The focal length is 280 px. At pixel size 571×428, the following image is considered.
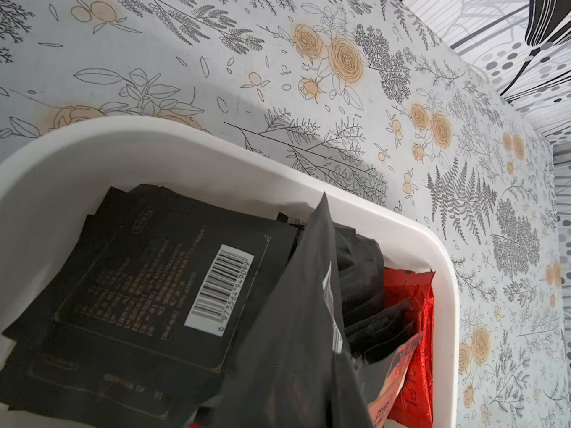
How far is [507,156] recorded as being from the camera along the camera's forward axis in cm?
39.3

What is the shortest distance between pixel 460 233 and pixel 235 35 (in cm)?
29.9

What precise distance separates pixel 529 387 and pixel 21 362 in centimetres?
52.1

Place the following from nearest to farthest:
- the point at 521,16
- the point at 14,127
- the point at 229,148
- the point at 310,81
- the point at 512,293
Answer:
the point at 229,148 → the point at 14,127 → the point at 310,81 → the point at 521,16 → the point at 512,293

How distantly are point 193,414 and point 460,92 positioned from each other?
41.5 cm

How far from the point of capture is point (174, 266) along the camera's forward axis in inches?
5.40

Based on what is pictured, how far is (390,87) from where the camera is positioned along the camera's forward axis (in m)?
0.279

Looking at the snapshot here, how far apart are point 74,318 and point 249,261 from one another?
75 mm

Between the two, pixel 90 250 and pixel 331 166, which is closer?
pixel 90 250

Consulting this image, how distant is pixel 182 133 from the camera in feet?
0.386

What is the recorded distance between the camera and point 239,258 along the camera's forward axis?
0.141m

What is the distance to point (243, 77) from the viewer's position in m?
0.204

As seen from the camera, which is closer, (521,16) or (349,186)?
(349,186)

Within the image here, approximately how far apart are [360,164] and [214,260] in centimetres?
16.3

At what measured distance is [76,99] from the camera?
0.159 m

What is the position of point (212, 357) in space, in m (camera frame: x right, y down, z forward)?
(-0.030, 0.056, 0.125)

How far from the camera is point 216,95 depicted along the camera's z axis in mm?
194

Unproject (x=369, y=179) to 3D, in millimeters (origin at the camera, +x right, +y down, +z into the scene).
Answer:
(77, -29, 251)

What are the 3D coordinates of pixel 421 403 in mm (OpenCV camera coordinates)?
(91, 117, 182)

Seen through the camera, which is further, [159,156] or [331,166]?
[331,166]

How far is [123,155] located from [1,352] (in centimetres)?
8.7

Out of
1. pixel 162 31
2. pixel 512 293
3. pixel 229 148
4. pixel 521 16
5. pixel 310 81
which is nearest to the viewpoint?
pixel 229 148

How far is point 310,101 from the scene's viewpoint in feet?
0.753
